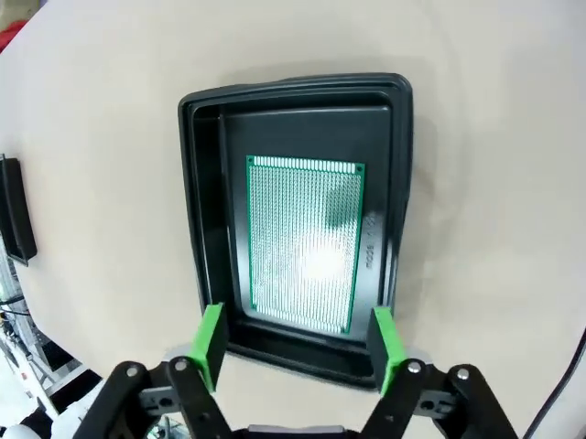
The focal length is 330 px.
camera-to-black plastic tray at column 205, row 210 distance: 8 inches
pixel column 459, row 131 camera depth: 6 inches
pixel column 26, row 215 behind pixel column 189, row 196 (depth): 8 inches
